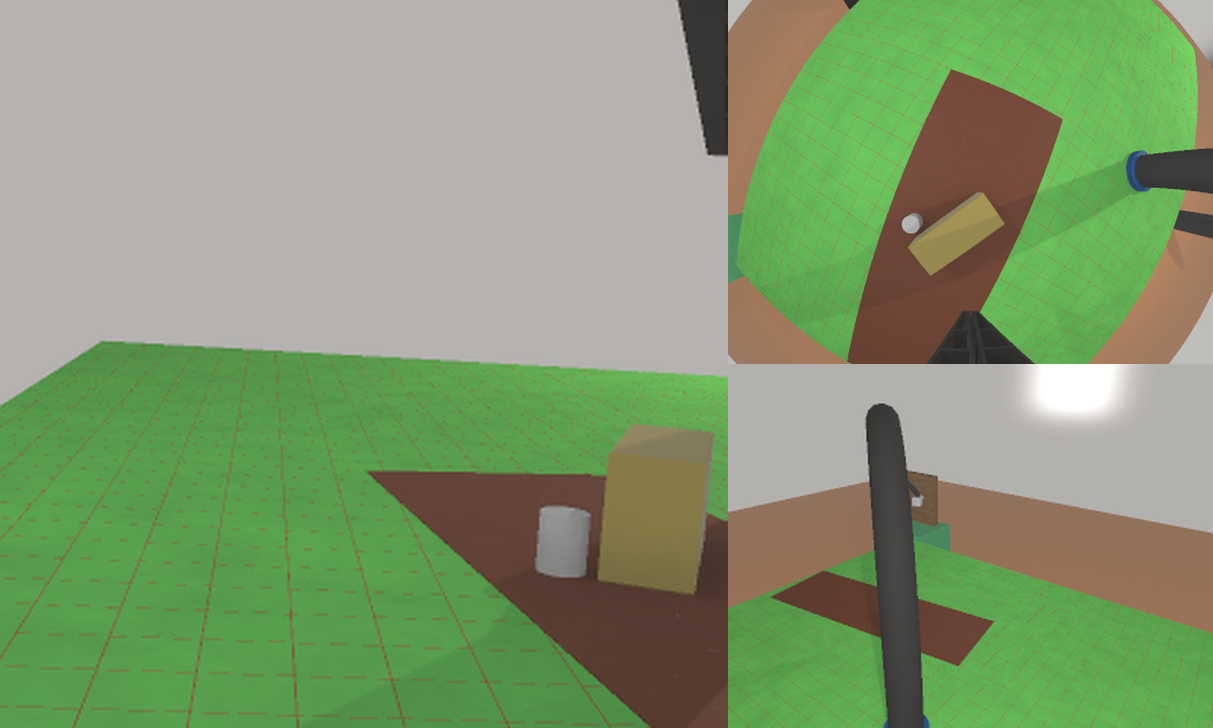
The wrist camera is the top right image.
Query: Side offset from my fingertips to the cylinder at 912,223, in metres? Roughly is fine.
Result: Just about 0.07 metres to the left.
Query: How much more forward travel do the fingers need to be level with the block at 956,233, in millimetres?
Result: 168 millimetres forward.
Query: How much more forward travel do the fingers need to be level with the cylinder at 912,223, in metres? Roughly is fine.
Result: Approximately 0.21 metres.
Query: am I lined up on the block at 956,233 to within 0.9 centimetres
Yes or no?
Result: No
